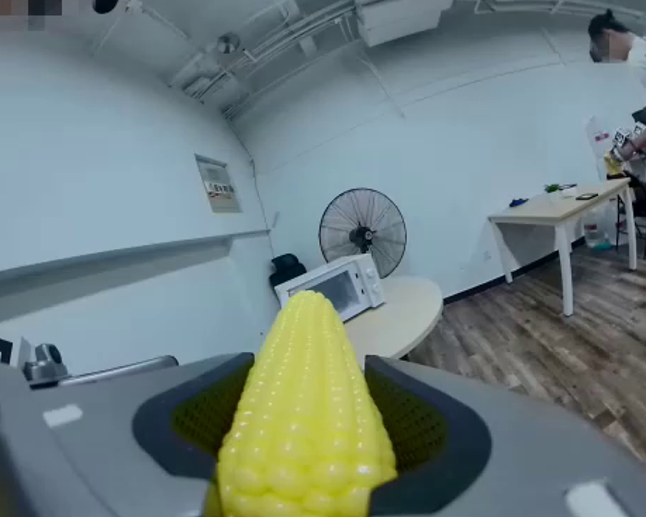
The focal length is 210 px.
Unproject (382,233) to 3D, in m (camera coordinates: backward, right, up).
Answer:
(-1.726, 0.491, 0.209)

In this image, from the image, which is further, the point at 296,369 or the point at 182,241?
the point at 182,241

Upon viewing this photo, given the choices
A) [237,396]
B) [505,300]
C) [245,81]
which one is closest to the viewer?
[237,396]

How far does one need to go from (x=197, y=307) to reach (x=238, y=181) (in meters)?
1.374

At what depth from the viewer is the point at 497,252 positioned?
6.382 ft

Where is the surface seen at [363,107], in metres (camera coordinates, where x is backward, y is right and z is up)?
(-1.985, 0.455, 1.618)

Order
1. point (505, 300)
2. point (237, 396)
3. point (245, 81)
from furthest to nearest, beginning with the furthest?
point (245, 81) > point (505, 300) > point (237, 396)

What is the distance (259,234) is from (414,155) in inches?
71.69

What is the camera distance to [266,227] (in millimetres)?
2328

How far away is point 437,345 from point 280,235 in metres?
1.938

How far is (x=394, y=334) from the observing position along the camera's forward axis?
2.327 feet

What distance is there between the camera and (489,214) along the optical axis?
6.233 feet

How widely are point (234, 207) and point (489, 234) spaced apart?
8.568 ft

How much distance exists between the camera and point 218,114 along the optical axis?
2.020 metres

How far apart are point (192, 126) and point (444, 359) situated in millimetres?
2890

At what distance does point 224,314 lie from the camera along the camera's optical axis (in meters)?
1.504

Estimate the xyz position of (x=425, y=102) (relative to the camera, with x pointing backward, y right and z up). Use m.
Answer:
(-1.833, 1.109, 1.647)

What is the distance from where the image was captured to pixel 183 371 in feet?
0.239

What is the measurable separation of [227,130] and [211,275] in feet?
5.749

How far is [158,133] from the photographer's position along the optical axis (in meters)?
1.165

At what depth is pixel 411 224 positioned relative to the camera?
2096 millimetres

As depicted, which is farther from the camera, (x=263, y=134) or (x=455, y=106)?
(x=263, y=134)

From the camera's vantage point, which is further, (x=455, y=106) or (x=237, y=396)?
(x=455, y=106)
